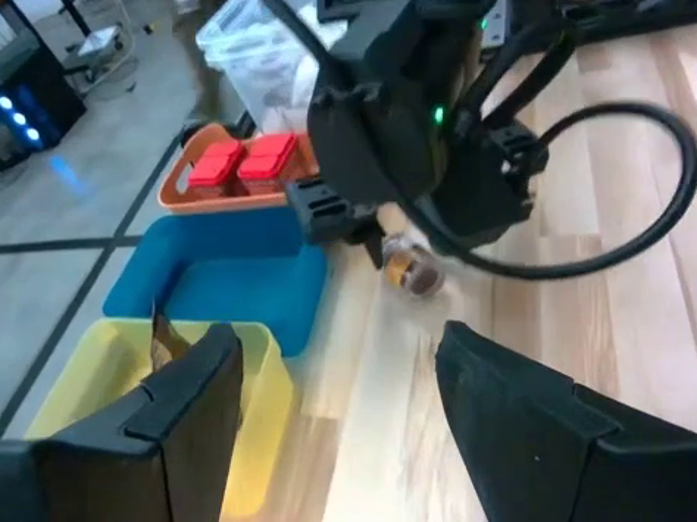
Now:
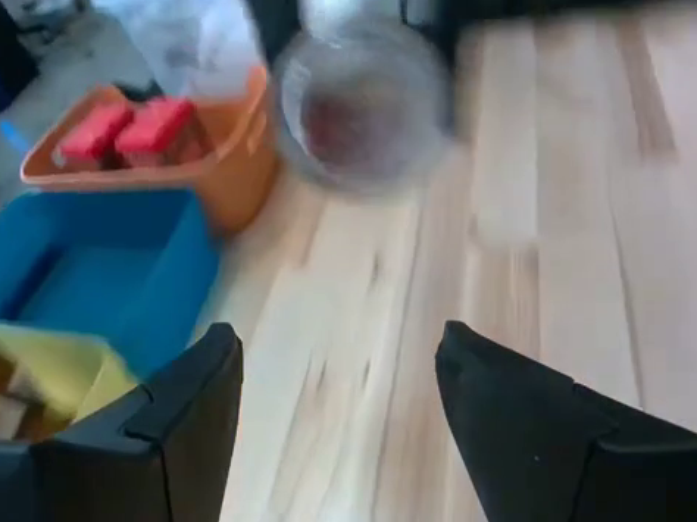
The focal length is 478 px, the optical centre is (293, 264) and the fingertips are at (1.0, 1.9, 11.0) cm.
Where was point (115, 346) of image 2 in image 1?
[272, 333]
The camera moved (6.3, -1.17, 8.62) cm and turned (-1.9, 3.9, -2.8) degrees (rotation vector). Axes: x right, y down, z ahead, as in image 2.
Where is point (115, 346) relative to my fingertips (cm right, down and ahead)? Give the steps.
Same point in image 1: (272, 333)
Lens distortion: small
Corrected for the turn = (272, 333) rotated by (1.9, -3.9, 2.8) degrees = (236, 315)
Parallax in x = 236 − 115 = 121 px
Pixels from centre = 236 − 293 = -57 px
Depth = (focal length × move right − pixels from centre × move ahead) ÷ parallax = (478 × 6.3 − (-57) × 8.62) ÷ 121 = (3011.4 − (-491.34)) ÷ 121 = 3502.74 ÷ 121 = 28.9 cm
Right of the camera = (x − centre x) × depth ÷ focal length = (115 − 293) × 28.9 ÷ 478 = -10.8 cm
Down from the camera = (y − centre y) × depth ÷ focal length = (346 − 264) × 28.9 ÷ 478 = 5.0 cm
From the fingertips = (right, down, depth) − fingertips = (-10.8, 5.0, 28.9) − (1.0, 1.9, 11.0) = (-11.8, 3.1, 17.9) cm
Between the fingers? no
